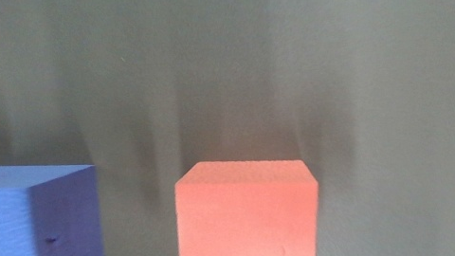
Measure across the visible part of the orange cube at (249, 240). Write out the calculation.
Physical span ≈ 5.1 cm
Edges: (178, 242), (315, 239)
Apparent span = sqrt((315 - 178)^2 + (242 - 239)^2) = 137 px
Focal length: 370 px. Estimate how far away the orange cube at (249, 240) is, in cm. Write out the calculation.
Depth = focal length * physical span / apparent span = 370 * 5.1 / 137 = 13.8 cm
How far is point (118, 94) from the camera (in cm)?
20.4
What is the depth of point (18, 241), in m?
0.153
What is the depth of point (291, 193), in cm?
13.7
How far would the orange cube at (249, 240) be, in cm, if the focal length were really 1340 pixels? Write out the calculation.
Depth = focal length * physical span / apparent span = 1340 * 5.1 / 137 = 49.9 cm
